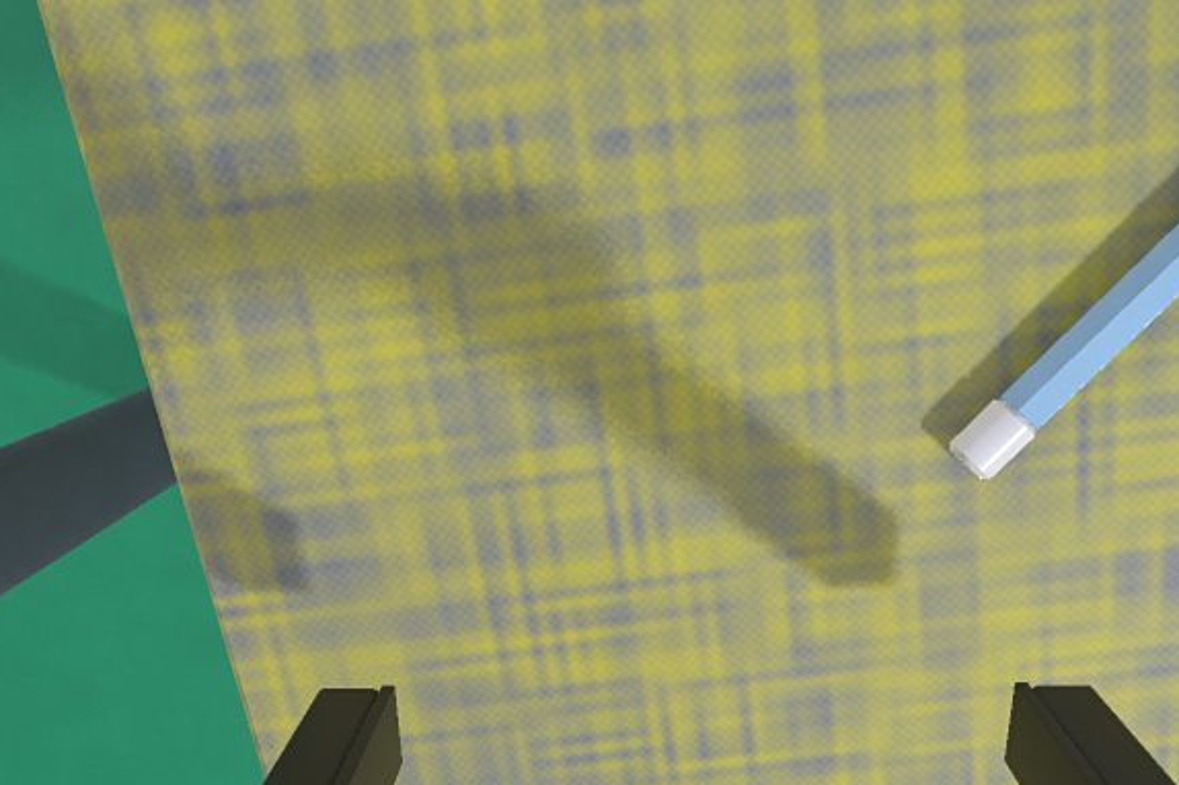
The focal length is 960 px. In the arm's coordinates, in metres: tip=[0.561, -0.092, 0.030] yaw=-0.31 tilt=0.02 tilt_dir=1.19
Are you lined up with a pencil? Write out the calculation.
Pencil: at (1126, 309)
Going straight down, the gripper lands at: (691, 635)
Error right in the image ~ 0.072 m
Error up in the image ~ 0.065 m
Image right, in the arm's axes = (cos(yaw), sin(yaw)) = (cos(-0.31), sin(-0.31)) = (0.952, -0.305)
Image up, in the arm's axes = (-sin(yaw), cos(yaw)) = (0.305, 0.952)
Move = error right * image right + error up * image up = 0.072 * (0.952, -0.305) + 0.065 * (0.305, 0.952) = (0.088, 0.040) m
New position = tip + move = (0.561, -0.092) + (0.088, 0.040) = (0.649, -0.052) m
Length of the move = sqrt(0.088**2 + 0.040**2) = 0.097 m
Lined up (within 0.02 m)? 0.097 >= 0.02, so no
